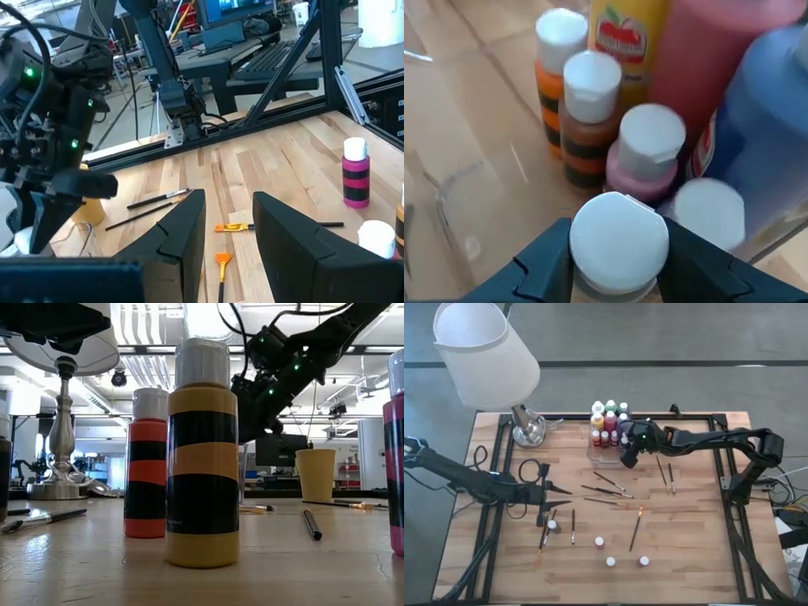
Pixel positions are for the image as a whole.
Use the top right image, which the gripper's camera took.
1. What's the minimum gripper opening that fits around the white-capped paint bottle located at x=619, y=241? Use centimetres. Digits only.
2.6
